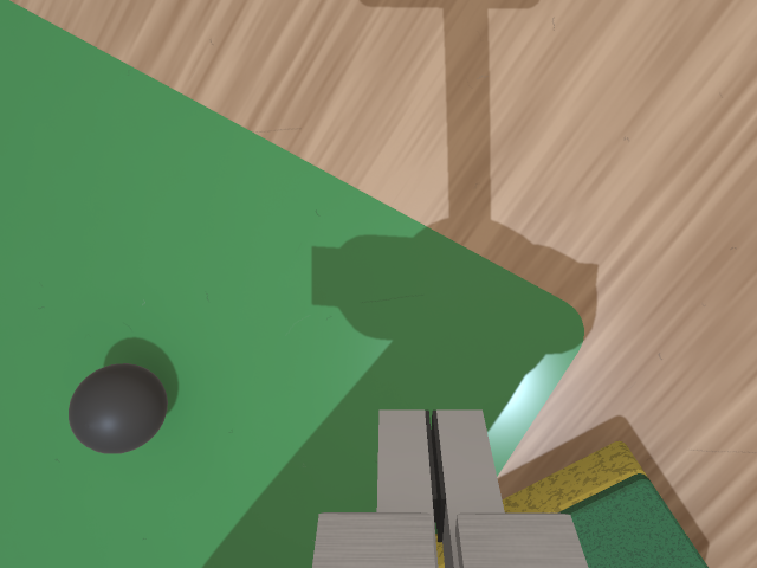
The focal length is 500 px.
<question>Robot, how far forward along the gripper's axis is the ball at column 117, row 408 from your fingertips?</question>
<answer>5.7 cm</answer>
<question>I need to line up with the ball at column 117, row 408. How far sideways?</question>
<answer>12.3 cm left</answer>
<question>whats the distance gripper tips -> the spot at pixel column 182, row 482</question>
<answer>17.3 cm</answer>
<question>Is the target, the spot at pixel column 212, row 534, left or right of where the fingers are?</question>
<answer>left</answer>
